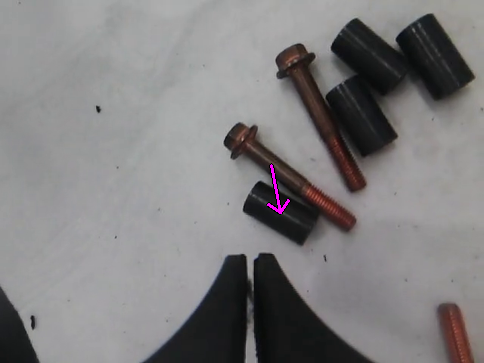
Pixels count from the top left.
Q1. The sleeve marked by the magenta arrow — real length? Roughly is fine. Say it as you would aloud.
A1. three centimetres

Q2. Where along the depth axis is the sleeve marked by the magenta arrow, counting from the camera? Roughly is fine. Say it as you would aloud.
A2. seventeen centimetres

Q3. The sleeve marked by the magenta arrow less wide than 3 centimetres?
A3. yes

